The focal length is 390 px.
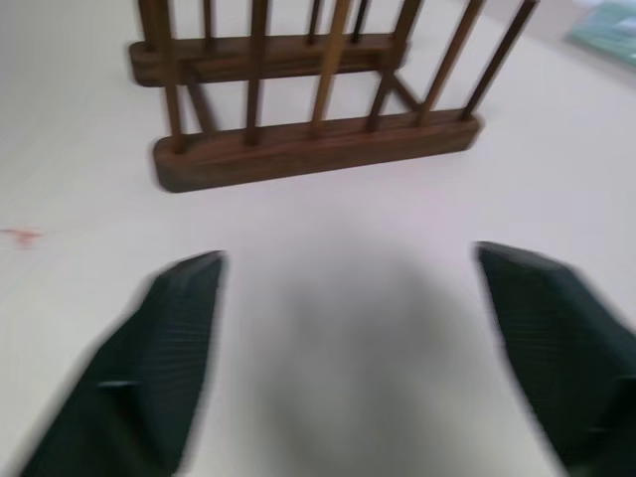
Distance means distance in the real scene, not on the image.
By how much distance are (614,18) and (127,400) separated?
58.1cm

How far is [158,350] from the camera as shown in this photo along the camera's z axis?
6.4cm

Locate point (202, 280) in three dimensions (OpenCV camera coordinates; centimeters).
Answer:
(-2.4, 0.9, 8.6)

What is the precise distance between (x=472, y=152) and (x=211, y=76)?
7.29 inches

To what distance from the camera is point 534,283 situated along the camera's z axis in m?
0.078

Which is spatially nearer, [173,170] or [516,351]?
[516,351]

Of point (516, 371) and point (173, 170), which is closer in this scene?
point (516, 371)

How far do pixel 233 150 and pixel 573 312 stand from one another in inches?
6.87

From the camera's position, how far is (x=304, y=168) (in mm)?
225

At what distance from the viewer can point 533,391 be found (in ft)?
0.252

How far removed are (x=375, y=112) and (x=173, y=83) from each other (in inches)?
4.23

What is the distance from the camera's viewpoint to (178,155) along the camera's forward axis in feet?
0.649

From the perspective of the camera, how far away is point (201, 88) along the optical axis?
246 mm

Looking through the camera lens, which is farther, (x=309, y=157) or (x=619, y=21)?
(x=619, y=21)

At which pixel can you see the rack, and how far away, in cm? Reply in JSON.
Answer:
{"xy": [299, 150], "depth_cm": 21.3}

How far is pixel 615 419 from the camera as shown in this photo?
2.37 inches

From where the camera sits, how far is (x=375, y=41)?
0.995 feet

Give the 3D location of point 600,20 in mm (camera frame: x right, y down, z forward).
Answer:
(319, -241, 429)
